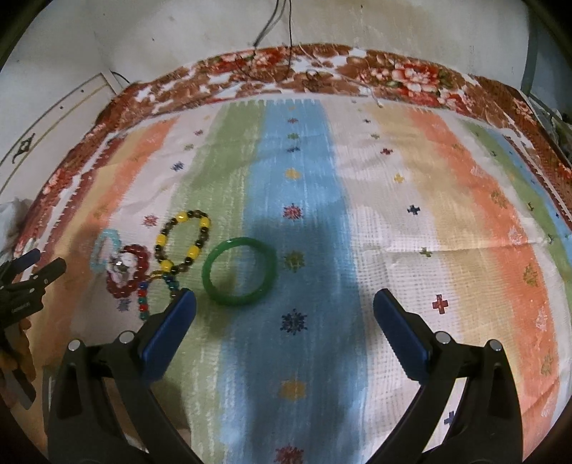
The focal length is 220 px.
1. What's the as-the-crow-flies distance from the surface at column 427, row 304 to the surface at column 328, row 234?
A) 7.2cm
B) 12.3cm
B
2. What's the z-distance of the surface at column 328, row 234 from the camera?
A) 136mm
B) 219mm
B
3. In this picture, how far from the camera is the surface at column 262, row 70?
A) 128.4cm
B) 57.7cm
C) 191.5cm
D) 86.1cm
B
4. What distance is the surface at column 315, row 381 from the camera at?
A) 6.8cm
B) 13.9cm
B
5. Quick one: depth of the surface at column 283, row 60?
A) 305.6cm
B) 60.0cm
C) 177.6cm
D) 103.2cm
B
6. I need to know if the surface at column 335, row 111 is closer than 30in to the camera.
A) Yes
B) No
A
